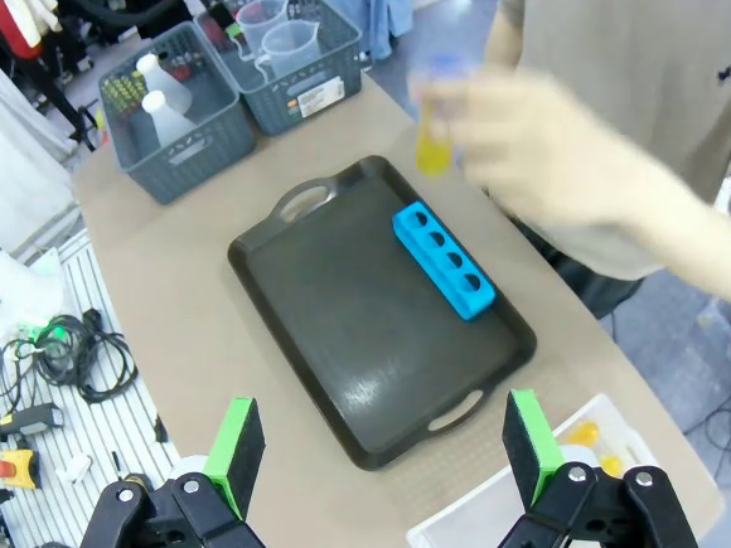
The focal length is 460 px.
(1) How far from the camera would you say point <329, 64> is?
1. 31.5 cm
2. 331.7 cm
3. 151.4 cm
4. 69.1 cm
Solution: 4. 69.1 cm
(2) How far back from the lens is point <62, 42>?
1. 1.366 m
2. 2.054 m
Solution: 2. 2.054 m
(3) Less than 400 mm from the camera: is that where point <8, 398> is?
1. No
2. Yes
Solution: 1. No
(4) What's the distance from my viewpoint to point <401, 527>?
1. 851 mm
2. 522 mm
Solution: 2. 522 mm
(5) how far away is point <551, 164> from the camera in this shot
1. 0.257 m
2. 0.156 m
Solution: 1. 0.257 m
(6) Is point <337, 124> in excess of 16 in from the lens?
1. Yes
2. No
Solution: 1. Yes
